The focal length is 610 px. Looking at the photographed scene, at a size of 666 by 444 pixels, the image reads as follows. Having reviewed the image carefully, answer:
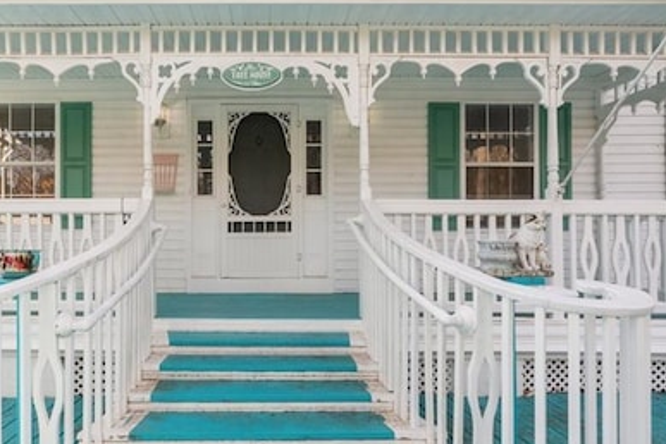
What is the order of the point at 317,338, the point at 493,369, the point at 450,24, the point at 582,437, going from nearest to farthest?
the point at 493,369 → the point at 582,437 → the point at 317,338 → the point at 450,24

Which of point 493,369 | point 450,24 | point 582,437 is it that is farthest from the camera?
point 450,24

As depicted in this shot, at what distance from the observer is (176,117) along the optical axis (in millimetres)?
6897

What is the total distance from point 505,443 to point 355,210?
460cm

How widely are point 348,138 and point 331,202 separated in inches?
30.4

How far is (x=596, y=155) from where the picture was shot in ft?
25.1

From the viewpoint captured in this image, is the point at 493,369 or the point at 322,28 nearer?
the point at 493,369

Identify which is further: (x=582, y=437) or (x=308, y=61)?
(x=308, y=61)

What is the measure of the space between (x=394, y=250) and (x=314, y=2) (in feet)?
7.55

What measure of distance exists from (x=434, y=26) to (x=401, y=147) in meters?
2.07

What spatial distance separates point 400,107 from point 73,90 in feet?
12.7

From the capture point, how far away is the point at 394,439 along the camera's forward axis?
336 cm

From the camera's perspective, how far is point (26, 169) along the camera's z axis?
685cm

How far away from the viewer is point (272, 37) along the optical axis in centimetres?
534

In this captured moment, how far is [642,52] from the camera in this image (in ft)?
20.0

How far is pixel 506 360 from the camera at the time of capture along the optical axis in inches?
106

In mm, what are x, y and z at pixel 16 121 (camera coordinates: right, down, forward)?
(-3759, -1200, 6828)

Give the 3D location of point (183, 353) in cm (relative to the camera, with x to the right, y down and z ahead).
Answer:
(-111, 97, 436)

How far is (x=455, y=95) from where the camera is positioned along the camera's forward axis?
738cm

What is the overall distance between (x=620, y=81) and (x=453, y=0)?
279 centimetres

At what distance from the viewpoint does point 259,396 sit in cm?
379

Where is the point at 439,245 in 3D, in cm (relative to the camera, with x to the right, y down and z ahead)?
(110, 25, 656)

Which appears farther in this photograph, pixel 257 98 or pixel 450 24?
pixel 257 98
